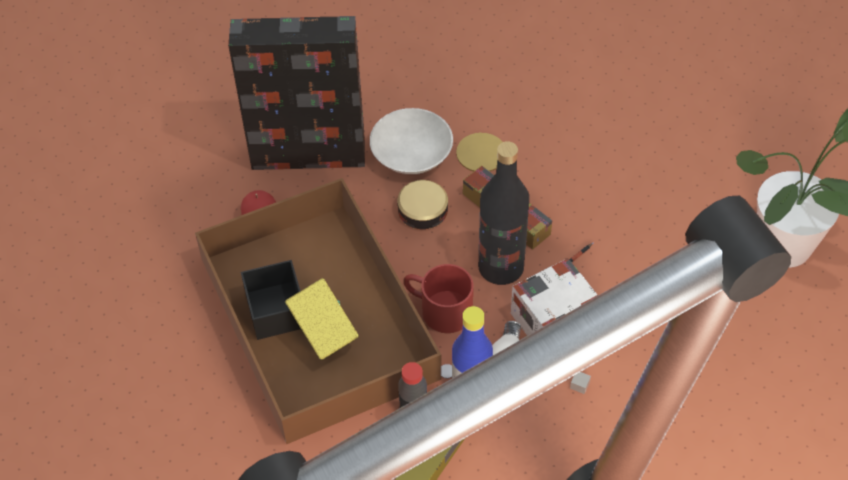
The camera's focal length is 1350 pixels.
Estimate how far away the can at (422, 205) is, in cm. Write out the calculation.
Physical span ≈ 8.2 cm
Endpoints: (398, 205), (447, 205)
Apparent span = 447 - 398 = 49 px
Depth = focal length * physical span / apparent span = 1350 * 8.2 / 49 = 225.9 cm
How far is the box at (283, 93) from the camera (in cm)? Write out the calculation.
Physical span ≈ 20.0 cm
Endpoints: (238, 97), (360, 88)
Apparent span = sqrt((360 - 238)^2 + (97 - 88)^2) = 122 px
Depth = focal length * physical span / apparent span = 1350 * 20.0 / 122 = 221.3 cm
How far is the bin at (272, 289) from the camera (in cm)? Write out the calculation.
Physical span ≈ 11.3 cm
Endpoints: (266, 266), (283, 333)
Apparent span = sqrt((283 - 266)^2 + (333 - 266)^2) = 69 px
Depth = focal length * physical span / apparent span = 1350 * 11.3 / 69 = 221.1 cm
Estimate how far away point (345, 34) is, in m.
2.114
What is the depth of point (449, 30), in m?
2.547
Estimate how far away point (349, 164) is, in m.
2.348
